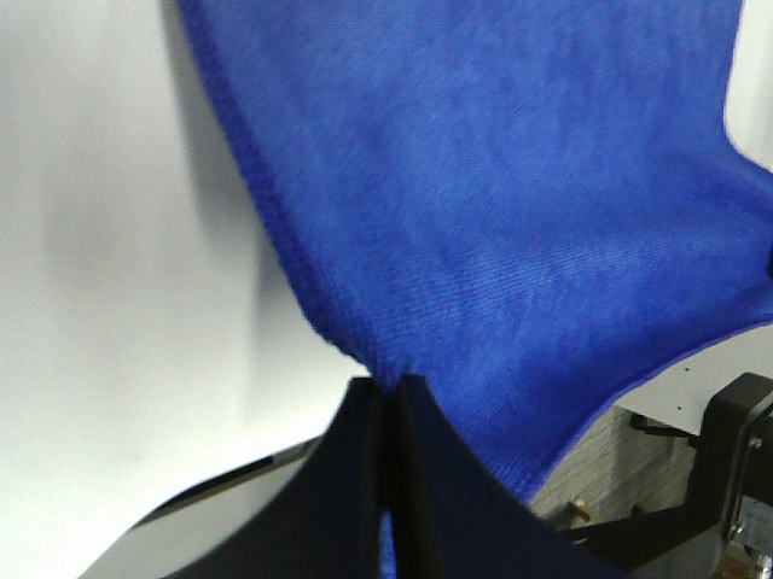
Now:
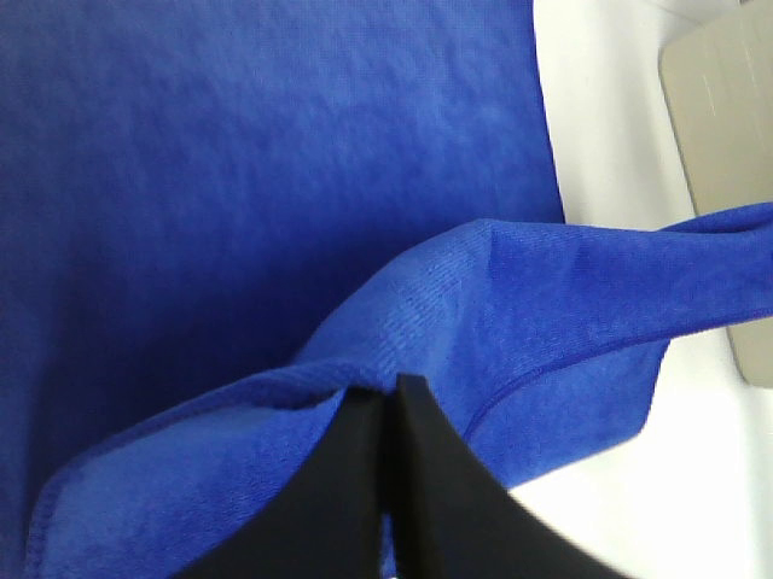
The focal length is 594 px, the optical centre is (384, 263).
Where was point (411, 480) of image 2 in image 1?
on the gripper
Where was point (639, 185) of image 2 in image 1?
out of view
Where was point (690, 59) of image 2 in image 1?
out of view
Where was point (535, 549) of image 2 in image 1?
on the gripper
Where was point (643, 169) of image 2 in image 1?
out of view
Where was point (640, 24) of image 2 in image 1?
out of view
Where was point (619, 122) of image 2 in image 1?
out of view
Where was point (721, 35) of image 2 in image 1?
out of view
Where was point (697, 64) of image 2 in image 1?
out of view
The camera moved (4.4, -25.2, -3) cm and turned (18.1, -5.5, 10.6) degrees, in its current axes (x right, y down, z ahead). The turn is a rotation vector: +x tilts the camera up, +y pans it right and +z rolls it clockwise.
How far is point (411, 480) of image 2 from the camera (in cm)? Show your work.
In image 1: it moves with the camera, so can't triangulate
Depth ~ 8.3 cm
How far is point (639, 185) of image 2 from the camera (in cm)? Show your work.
In image 1: out of view, so can't triangulate
Depth ~ 44.3 cm
